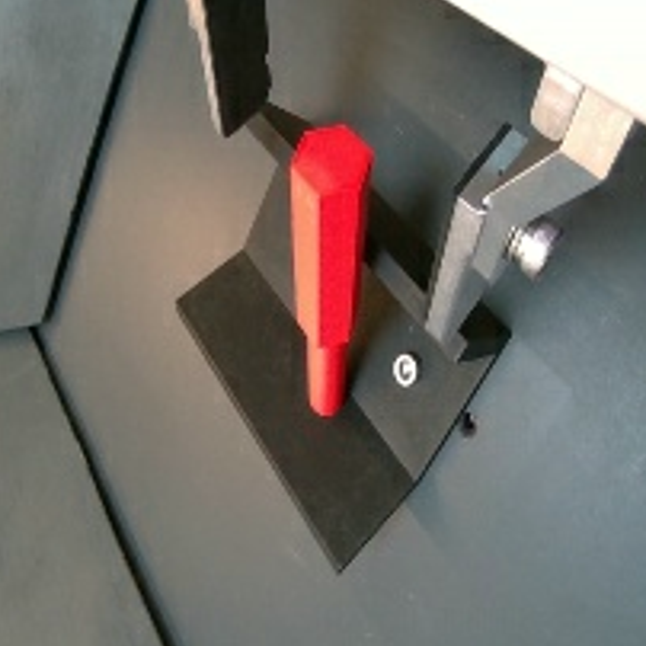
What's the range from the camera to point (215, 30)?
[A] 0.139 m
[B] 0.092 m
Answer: A
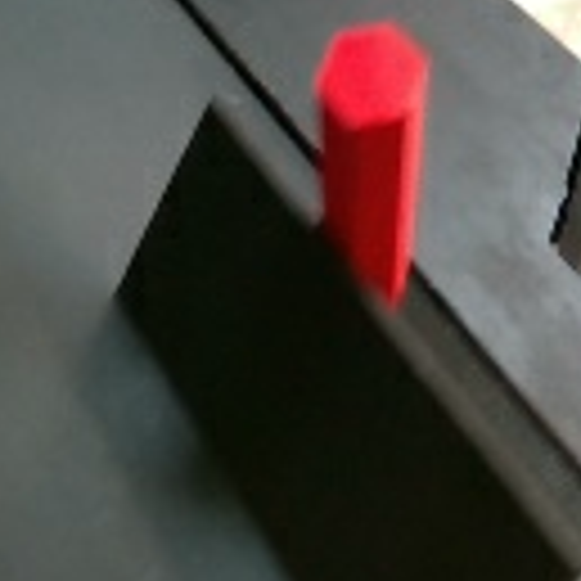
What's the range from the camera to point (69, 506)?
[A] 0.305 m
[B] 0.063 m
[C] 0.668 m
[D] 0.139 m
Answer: D
